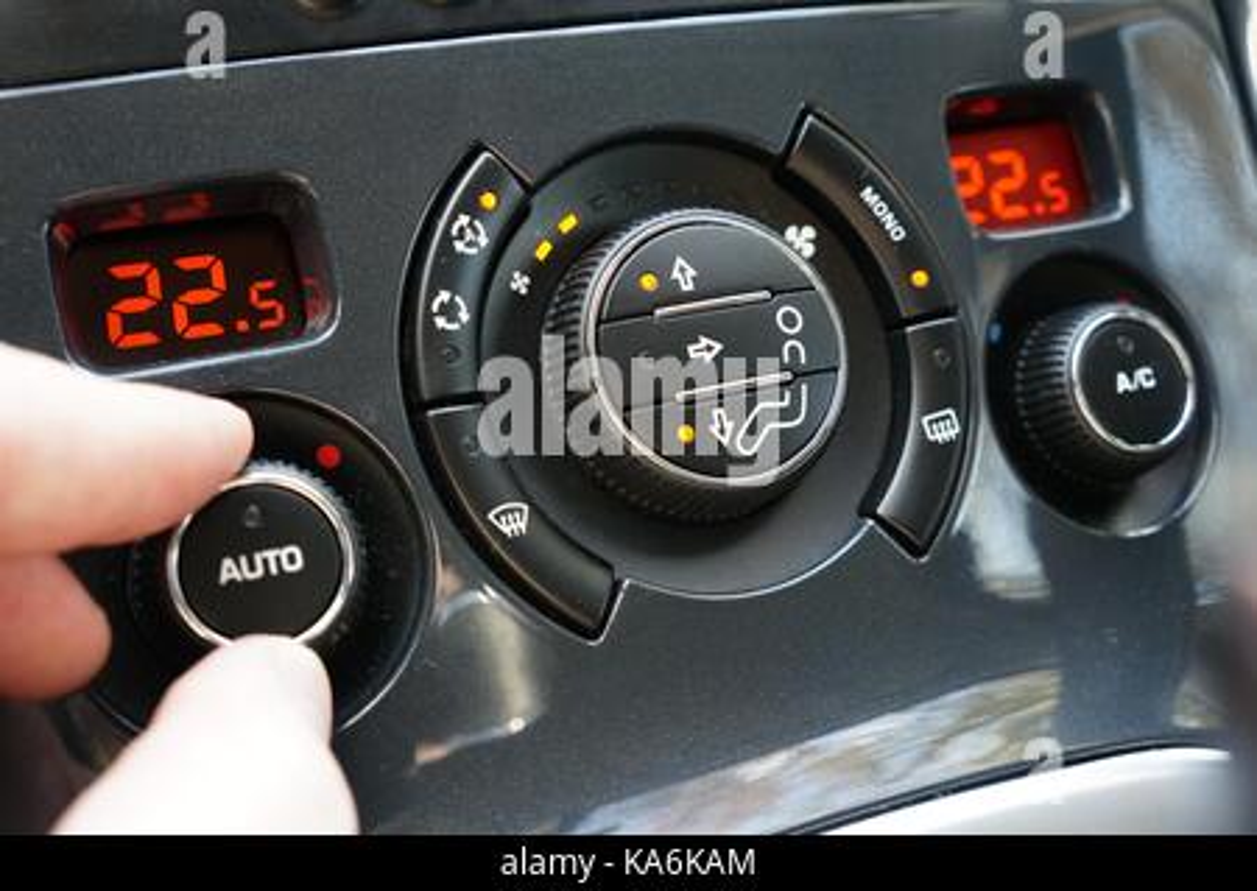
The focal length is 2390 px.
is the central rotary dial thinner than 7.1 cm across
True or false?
True.
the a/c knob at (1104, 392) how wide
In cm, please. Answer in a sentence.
To grasp the a/c knob at (1104, 392), the gripper must open about 3.3 cm.
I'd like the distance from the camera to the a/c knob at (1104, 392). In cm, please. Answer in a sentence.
In this image, the depth of the a/c knob at (1104, 392) is roughly 41.7 cm.
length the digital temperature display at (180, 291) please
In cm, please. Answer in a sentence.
Measured along its longest side, the digital temperature display at (180, 291) is about 3.8 cm.
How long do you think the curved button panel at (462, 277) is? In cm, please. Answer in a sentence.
The maximum extent of the curved button panel at (462, 277) is roughly 4.2 cm.
